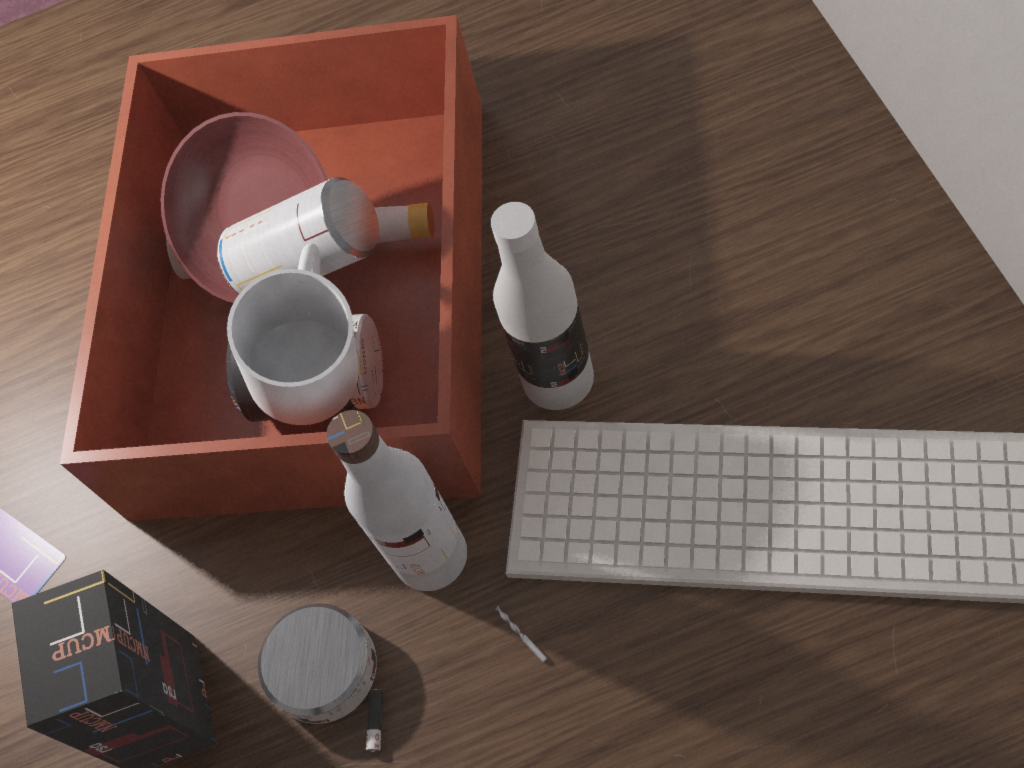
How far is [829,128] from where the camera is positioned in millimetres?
1127

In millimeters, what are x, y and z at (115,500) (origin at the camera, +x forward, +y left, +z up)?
(1022, 319, -94)

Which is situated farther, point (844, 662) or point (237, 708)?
point (237, 708)

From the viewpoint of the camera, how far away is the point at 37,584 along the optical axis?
1048 millimetres

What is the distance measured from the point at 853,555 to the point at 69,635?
1.812ft

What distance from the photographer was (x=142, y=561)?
1043 millimetres

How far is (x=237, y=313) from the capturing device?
35.60 inches

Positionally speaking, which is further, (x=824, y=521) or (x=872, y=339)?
(x=872, y=339)

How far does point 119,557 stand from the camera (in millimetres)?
1048

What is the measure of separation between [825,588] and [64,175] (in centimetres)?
82.3

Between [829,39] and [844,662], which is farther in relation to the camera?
[829,39]

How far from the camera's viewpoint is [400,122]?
1207 mm

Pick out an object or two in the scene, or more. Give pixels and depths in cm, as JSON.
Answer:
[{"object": "keyboard", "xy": [772, 509], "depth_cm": 95.7}, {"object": "box", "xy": [110, 674], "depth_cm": 82.6}]

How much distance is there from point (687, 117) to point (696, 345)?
237 millimetres

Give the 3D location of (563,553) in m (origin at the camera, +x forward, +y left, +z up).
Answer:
(0.968, -0.039, -0.129)

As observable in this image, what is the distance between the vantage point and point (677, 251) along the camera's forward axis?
1.09m

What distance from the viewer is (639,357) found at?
105.4cm

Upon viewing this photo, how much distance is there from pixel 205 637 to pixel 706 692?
1.288 feet
